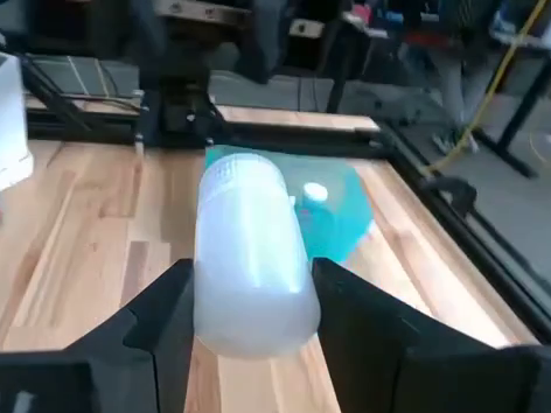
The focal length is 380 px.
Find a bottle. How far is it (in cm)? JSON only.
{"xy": [257, 314], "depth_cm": 9.2}
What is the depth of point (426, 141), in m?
2.834
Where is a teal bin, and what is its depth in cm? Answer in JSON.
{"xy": [333, 205], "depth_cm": 43.2}
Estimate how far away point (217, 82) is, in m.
3.183
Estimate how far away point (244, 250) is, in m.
0.102
